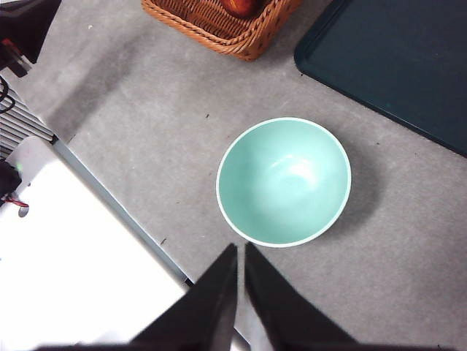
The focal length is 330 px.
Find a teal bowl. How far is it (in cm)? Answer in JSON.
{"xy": [282, 180], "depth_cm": 34.2}
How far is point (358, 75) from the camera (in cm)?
35.1
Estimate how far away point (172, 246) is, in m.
0.36
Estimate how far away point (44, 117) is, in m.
0.50
